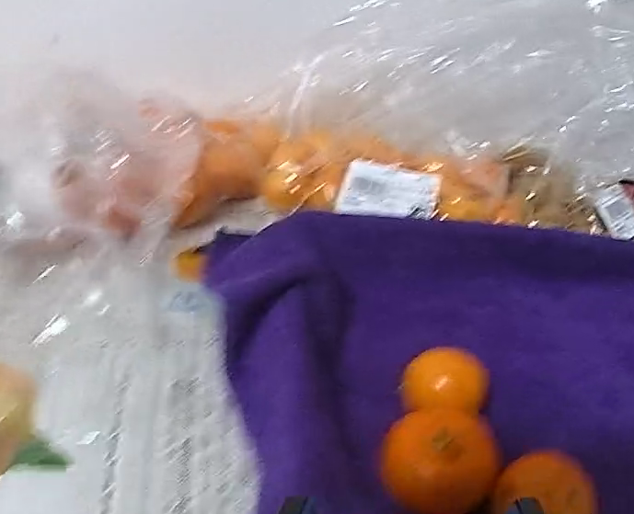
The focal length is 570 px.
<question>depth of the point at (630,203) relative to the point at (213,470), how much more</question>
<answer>Something like 138 mm.</answer>
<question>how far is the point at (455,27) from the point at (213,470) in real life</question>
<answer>Close to 313 mm.</answer>
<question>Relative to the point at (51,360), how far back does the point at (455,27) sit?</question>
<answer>By about 110 mm.</answer>
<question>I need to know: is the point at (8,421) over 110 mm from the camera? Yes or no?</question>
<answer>yes</answer>
